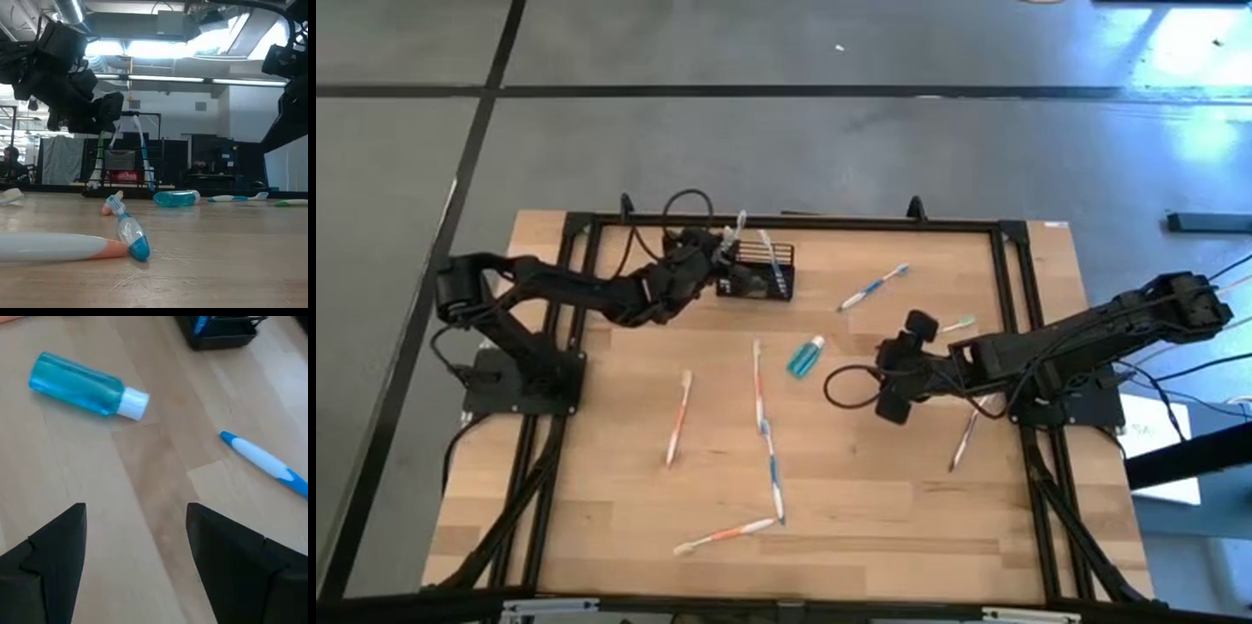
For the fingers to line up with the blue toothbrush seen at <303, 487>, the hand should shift 149 millimeters right.
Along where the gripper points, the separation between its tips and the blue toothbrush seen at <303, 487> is 116 millimeters.
